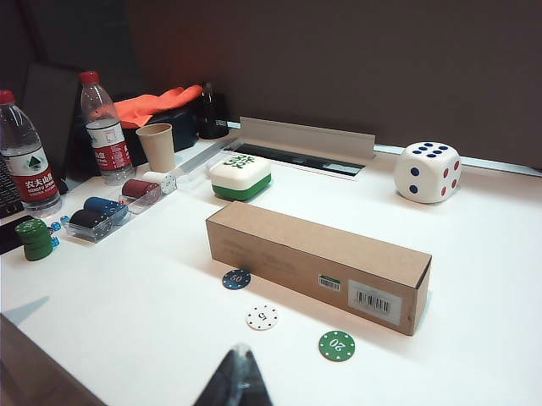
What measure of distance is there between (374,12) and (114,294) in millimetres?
646

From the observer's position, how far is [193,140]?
984 millimetres

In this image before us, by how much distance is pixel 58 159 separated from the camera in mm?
776

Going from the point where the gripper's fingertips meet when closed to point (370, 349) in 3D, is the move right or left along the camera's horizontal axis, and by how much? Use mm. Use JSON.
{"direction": "right", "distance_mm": 109}

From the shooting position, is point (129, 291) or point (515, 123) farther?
point (515, 123)

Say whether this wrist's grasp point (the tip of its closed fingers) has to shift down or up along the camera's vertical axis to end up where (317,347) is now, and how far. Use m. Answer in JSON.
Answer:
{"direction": "down", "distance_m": 0.119}

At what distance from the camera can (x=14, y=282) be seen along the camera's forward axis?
1.823ft

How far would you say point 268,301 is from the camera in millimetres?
481

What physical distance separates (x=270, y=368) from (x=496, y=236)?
38.0 centimetres

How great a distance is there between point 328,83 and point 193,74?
408 millimetres

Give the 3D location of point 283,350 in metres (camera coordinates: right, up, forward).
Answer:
(0.008, -0.160, 0.415)

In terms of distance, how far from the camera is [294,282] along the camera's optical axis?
0.487 m

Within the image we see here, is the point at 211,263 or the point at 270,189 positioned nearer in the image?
the point at 211,263

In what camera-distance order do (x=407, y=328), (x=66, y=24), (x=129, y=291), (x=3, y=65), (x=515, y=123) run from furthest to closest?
(x=66, y=24) > (x=3, y=65) > (x=515, y=123) > (x=129, y=291) > (x=407, y=328)

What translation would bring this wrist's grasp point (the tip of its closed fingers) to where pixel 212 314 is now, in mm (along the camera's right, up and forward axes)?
(-68, -100, 374)

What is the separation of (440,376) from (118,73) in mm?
3341

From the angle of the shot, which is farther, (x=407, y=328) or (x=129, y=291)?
(x=129, y=291)

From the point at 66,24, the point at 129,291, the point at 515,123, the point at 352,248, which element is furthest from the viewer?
the point at 66,24

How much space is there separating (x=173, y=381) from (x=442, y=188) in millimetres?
490

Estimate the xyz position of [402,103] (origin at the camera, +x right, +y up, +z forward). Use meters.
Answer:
(0.251, 0.195, 0.766)

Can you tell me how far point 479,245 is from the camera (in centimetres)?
54.2

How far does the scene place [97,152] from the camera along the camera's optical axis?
30.48 inches

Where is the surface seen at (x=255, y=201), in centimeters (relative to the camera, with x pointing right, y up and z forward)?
(-3.8, 0.0, 70.7)

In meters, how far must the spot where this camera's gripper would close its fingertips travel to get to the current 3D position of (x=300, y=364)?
0.332

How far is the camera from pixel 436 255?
0.532m

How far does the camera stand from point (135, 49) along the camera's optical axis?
1131 mm

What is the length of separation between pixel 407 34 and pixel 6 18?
9.260 ft
